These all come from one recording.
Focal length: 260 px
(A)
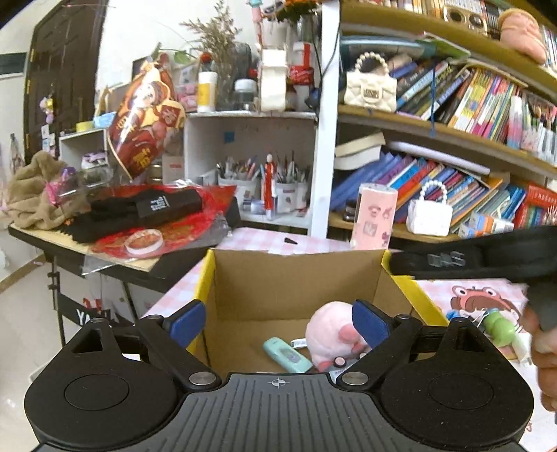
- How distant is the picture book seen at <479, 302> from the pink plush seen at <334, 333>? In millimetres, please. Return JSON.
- {"answer_mm": 382}
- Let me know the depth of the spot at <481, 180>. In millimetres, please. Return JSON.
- {"answer_mm": 570}
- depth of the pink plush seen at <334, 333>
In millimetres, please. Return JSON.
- {"answer_mm": 262}
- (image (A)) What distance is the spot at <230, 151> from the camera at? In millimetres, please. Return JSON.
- {"answer_mm": 919}
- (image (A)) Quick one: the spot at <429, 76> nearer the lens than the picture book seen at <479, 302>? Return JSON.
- {"answer": false}
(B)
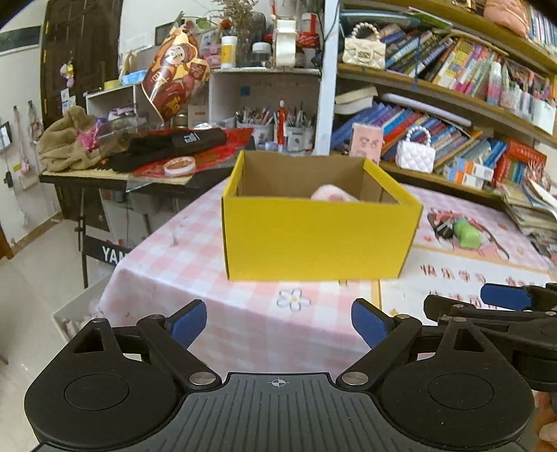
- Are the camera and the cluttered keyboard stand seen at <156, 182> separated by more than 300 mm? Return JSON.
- {"answer": true}
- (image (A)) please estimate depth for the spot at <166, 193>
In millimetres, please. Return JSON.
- {"answer_mm": 606}
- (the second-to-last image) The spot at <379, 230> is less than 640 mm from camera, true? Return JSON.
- {"answer": true}
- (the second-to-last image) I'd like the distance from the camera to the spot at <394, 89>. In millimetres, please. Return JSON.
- {"answer_mm": 482}
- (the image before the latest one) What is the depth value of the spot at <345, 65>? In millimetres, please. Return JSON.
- {"answer_mm": 516}
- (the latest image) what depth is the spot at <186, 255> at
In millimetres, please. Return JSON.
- {"answer_mm": 368}
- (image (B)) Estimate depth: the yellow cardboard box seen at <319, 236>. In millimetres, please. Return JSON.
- {"answer_mm": 297}
